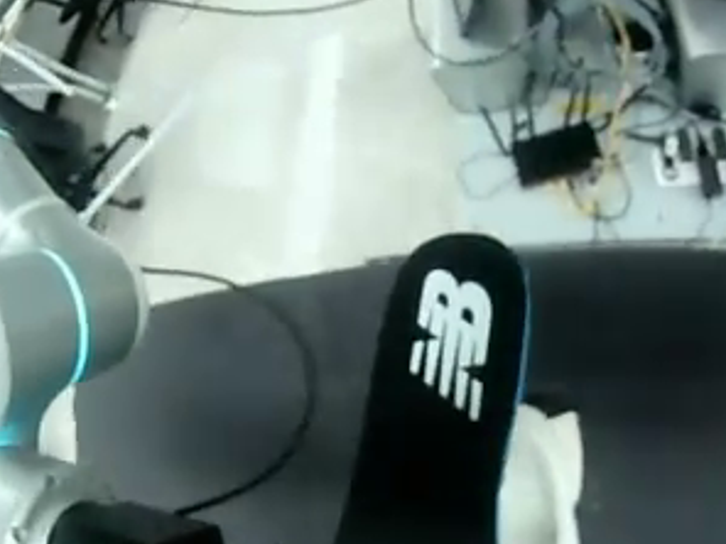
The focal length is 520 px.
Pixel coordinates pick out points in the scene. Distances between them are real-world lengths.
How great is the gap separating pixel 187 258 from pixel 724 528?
1.80m

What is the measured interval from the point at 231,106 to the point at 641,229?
1.52m

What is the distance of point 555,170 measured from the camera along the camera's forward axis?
1094mm

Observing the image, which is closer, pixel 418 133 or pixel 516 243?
pixel 516 243

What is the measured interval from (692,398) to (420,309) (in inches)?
11.14

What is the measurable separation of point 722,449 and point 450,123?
3.873 feet

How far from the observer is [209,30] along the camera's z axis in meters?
2.16

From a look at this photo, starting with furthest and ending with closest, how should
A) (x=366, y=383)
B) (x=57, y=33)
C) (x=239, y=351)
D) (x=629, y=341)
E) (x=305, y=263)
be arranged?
1. (x=57, y=33)
2. (x=305, y=263)
3. (x=239, y=351)
4. (x=366, y=383)
5. (x=629, y=341)

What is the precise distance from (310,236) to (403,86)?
1.728 feet

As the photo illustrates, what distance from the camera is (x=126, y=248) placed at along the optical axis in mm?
2056

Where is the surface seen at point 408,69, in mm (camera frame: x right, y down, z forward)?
(118, -627, 1502)

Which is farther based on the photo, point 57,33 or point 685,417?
point 57,33

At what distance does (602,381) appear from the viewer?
0.38 metres

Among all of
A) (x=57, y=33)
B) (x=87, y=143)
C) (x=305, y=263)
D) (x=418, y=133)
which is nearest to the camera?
(x=418, y=133)

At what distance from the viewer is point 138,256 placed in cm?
199.6

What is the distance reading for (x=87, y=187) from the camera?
2.10m

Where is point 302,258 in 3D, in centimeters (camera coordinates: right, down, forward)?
(-17.8, -4.3, 153.6)

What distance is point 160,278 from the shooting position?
1909 millimetres

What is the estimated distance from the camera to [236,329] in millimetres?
597

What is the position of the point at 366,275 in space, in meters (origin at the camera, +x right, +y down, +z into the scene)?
(0.004, 0.004, 0.522)

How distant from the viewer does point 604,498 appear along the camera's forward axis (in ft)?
1.17

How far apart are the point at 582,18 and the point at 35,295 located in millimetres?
1127

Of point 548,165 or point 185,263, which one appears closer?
point 548,165
